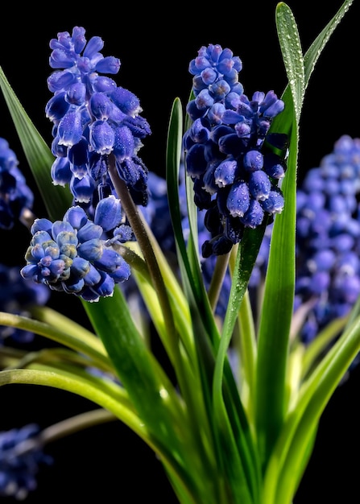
depth of the green stem at (x=142, y=242)
(A) 30 cm (B) 43 cm (C) 21 cm (D) 15 cm
A
